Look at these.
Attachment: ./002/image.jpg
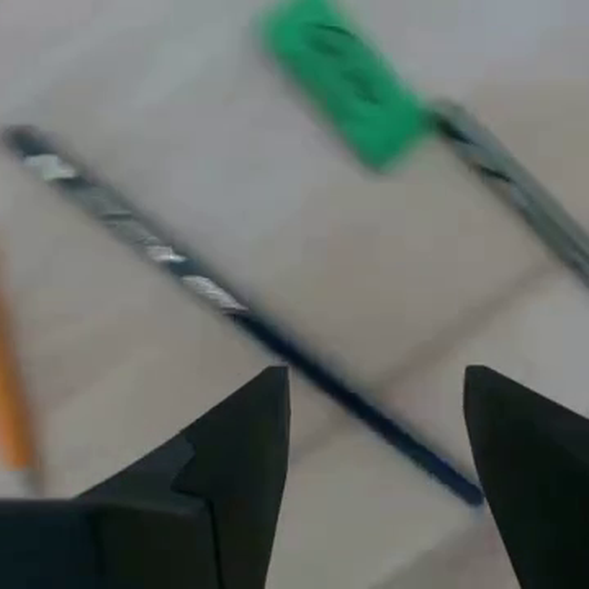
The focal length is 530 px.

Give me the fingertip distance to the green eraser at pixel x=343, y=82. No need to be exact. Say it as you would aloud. eight centimetres
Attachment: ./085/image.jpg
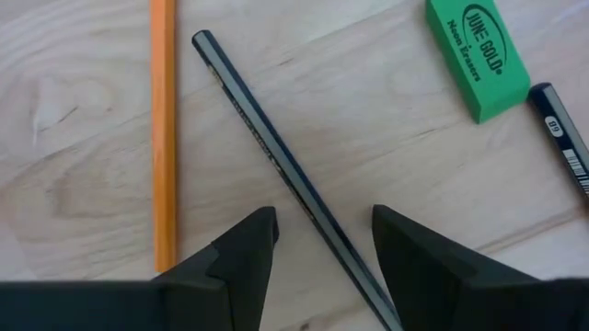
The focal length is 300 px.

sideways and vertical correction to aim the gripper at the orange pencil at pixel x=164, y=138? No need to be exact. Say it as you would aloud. five centimetres left, then three centimetres up
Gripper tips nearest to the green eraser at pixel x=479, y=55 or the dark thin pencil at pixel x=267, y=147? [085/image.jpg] the dark thin pencil
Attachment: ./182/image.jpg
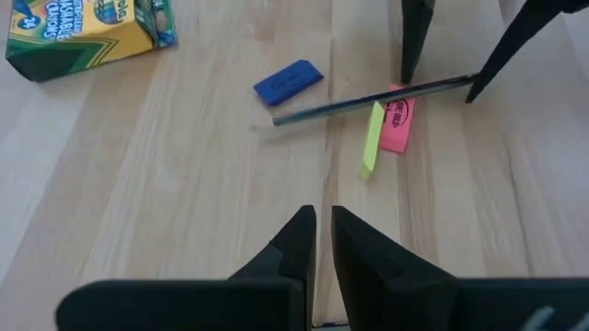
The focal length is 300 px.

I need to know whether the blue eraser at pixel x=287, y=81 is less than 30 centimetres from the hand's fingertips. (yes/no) yes
